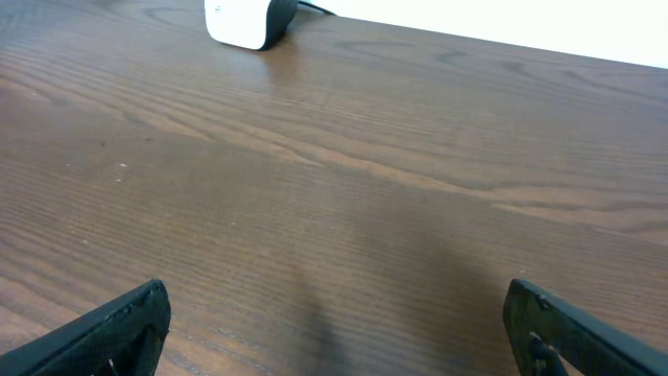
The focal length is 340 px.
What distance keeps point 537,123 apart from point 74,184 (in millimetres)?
432

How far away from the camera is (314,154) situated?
0.302 metres

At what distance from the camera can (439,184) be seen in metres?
0.281

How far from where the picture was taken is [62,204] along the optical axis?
25.0 cm

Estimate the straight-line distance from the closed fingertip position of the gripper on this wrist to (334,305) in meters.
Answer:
0.116

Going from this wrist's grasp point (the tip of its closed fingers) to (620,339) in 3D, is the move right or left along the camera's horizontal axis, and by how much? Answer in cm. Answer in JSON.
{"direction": "right", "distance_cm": 5.4}

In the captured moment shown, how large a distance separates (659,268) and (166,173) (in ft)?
1.215

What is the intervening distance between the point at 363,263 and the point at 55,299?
188mm

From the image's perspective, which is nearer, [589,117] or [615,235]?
[615,235]

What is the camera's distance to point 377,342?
190 mm

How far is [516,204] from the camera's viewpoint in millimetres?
270

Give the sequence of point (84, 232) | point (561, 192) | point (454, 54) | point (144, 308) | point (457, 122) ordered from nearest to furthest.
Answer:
1. point (144, 308)
2. point (84, 232)
3. point (561, 192)
4. point (457, 122)
5. point (454, 54)

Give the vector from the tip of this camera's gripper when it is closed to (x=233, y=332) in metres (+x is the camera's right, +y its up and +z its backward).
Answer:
(-0.055, -0.048, -0.096)

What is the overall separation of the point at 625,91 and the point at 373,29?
33.5 cm

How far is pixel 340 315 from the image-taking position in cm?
20.0

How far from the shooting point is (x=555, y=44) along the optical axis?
0.492m

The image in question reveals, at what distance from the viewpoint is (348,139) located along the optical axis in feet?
1.045

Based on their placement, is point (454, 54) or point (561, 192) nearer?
point (561, 192)

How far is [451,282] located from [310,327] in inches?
3.73

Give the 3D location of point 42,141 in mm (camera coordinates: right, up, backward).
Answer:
(-257, 40, -299)

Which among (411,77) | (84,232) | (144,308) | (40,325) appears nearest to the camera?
(144,308)

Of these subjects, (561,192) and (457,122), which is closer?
(561,192)

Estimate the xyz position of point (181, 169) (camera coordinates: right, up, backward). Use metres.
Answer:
(-0.124, 0.014, -0.281)

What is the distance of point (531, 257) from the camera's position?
0.770ft

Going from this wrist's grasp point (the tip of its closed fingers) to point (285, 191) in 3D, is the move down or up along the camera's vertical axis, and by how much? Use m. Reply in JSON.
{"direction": "up", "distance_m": 0.031}

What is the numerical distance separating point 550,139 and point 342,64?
24.8 cm

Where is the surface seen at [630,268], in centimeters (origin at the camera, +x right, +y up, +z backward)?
(20.7, -5.7, -23.1)
